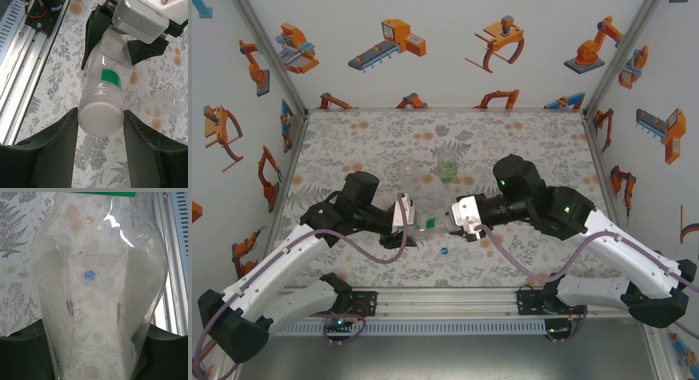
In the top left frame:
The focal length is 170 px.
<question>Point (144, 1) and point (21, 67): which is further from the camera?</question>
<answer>point (21, 67)</answer>
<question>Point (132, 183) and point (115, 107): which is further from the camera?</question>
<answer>point (115, 107)</answer>
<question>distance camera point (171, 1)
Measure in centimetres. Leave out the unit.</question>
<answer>12.2</answer>
